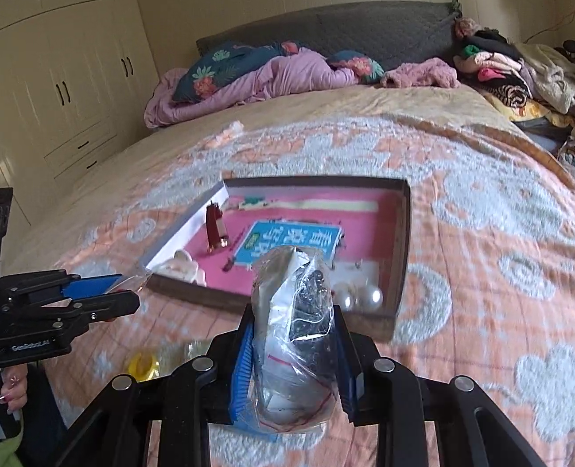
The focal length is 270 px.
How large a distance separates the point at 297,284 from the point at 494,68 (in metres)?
1.666

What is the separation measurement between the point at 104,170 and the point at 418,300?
54.30 inches

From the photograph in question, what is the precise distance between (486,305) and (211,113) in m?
1.635

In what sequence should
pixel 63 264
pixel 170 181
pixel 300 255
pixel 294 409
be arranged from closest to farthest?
pixel 294 409
pixel 300 255
pixel 63 264
pixel 170 181

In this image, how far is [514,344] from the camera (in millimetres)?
158

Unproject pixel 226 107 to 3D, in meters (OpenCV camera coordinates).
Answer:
(-0.363, -0.750, 1.474)

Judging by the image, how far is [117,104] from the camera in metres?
2.033

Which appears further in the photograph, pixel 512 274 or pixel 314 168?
pixel 314 168

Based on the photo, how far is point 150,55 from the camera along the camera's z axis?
7.340 ft

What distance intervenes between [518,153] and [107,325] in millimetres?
806

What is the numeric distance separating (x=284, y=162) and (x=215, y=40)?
215.8 centimetres

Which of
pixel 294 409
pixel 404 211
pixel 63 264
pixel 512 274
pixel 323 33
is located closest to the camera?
pixel 294 409

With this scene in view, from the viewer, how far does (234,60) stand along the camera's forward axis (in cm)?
135.6

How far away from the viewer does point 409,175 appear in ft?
1.388

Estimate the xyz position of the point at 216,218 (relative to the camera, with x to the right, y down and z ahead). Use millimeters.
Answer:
(-101, -22, 378)

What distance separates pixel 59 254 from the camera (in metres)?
0.494

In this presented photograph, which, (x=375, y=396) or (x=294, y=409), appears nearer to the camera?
(x=375, y=396)

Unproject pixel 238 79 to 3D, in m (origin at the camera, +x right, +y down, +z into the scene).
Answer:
(-0.287, -0.895, 1.378)

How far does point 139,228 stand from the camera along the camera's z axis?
46.5 cm

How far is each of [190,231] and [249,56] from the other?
4.763 feet

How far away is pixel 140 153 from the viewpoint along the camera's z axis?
110.1 centimetres

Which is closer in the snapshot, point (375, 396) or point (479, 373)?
point (375, 396)

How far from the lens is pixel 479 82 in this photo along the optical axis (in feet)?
3.543
